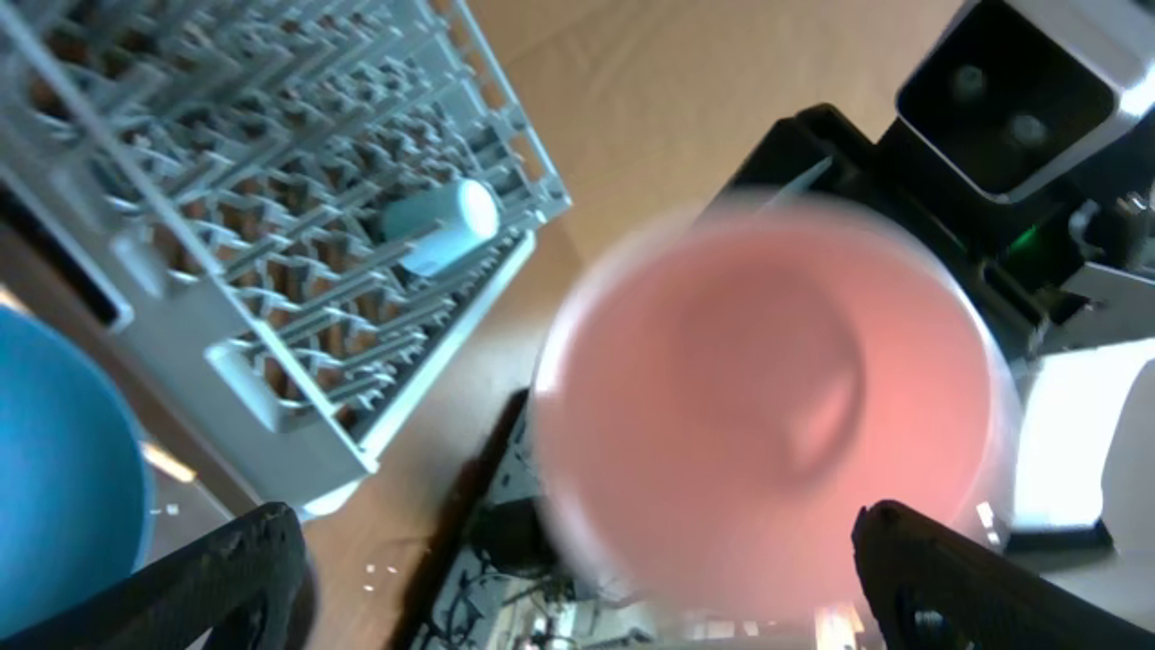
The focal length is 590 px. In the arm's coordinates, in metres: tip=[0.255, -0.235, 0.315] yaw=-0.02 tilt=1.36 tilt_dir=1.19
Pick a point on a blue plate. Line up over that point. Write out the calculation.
Blue plate: pixel (74, 470)
Where the gripper would land: left of the image
Offset right in the image ≈ 0.014 m
Offset up in the image ≈ 0.089 m
Image right, in the arm's axes = (cos(yaw), sin(yaw)) = (cos(-0.02), sin(-0.02)) = (1.000, -0.020)
Image up, in the arm's axes = (-sin(yaw), cos(yaw)) = (0.020, 1.000)
Move = offset right × image right + offset up × image up = 0.014 × (1.000, -0.020) + 0.089 × (0.020, 1.000) = (0.016, 0.089) m
New position = tip + move = (0.255, -0.235) + (0.016, 0.089) = (0.271, -0.146) m
Distance to move = √(0.016² + 0.089²) = 0.090 m
Lined up to begin with (within 0.02 m)? 0.090 ≥ 0.02, so no
